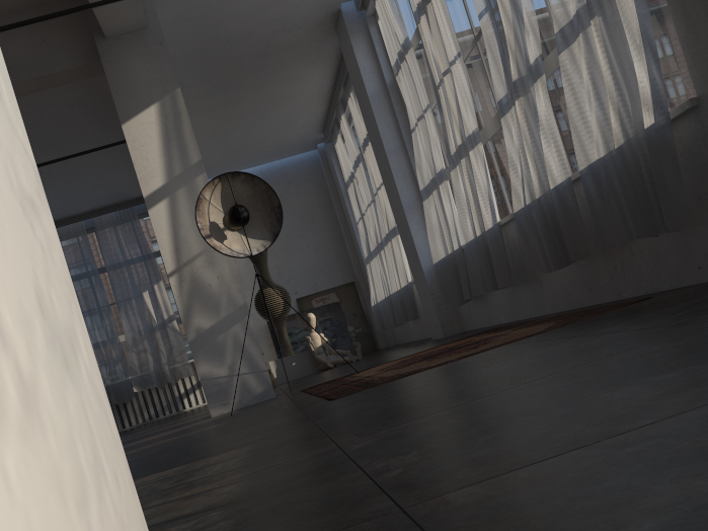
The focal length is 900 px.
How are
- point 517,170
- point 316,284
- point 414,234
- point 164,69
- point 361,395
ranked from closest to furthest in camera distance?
point 361,395, point 517,170, point 164,69, point 414,234, point 316,284

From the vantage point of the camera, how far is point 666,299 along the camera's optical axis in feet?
13.7

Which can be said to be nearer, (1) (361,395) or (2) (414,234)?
(1) (361,395)

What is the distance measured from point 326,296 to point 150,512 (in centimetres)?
1482

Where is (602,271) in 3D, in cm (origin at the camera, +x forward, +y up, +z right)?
(586, -4, 163)

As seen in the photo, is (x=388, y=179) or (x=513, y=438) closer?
(x=513, y=438)

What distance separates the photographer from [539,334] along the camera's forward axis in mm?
4565

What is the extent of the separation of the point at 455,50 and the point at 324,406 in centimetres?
421

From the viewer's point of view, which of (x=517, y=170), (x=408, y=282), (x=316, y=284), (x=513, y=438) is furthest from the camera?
(x=316, y=284)

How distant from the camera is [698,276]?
4.66 meters

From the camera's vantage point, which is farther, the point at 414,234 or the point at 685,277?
the point at 414,234

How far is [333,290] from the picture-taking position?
17.0 m

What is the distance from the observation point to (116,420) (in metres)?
16.0

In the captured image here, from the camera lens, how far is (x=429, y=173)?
9210 millimetres

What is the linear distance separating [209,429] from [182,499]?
3.54 m

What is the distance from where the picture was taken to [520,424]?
168 centimetres

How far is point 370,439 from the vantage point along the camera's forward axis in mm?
2218

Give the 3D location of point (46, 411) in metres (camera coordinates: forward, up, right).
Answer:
(0.19, -0.03, -0.06)

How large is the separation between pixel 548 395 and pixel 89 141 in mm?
11409

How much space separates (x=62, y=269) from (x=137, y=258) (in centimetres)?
1670

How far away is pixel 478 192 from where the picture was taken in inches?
294

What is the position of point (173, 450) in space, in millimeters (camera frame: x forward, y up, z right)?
(4503, -934, -911)

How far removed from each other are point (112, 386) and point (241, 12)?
8.25m
